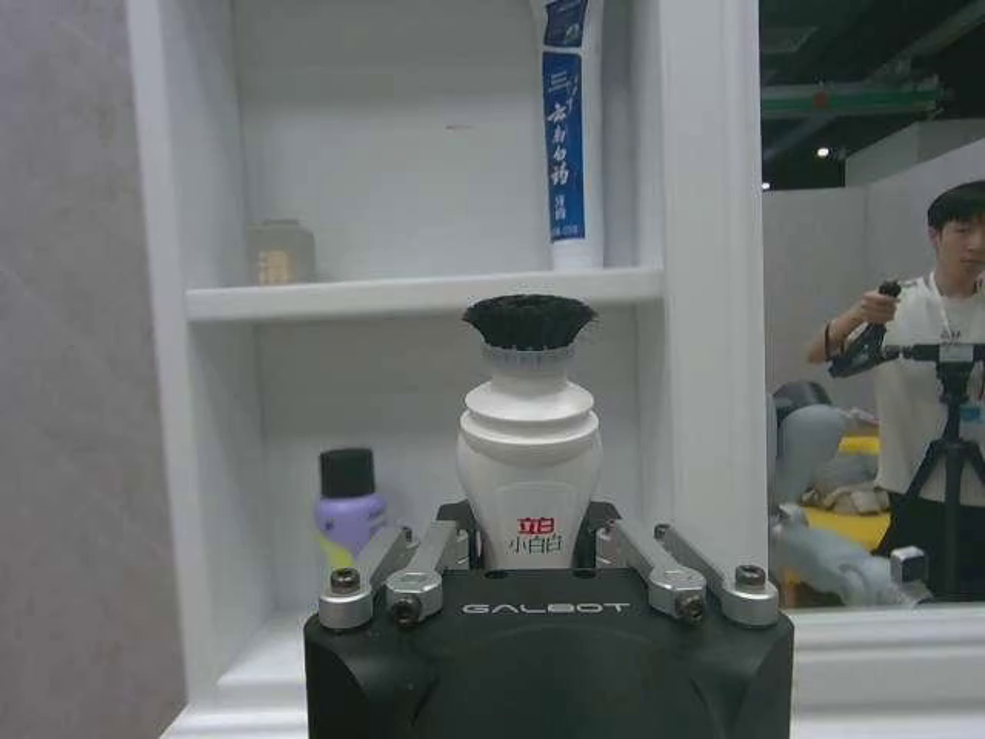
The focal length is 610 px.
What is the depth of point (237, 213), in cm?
39.0
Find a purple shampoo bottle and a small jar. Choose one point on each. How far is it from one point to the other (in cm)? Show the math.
Purple shampoo bottle: at (350, 508), depth ≈ 36.3 cm
Small jar: at (279, 251), depth ≈ 35.1 cm
Difference in the image plane ≈ 15.7 cm
Depth difference = 36.3 - 35.1 = 1.2 cm
Distance = √(difference in the image plane² + depth difference²) = √(15.7² + 1.2²) = 15.7 cm
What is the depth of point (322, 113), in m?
0.397
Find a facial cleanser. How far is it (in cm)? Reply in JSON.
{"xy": [530, 456], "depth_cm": 17.4}
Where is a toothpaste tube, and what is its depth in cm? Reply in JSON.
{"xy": [570, 125], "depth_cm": 36.3}
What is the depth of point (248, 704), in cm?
33.9
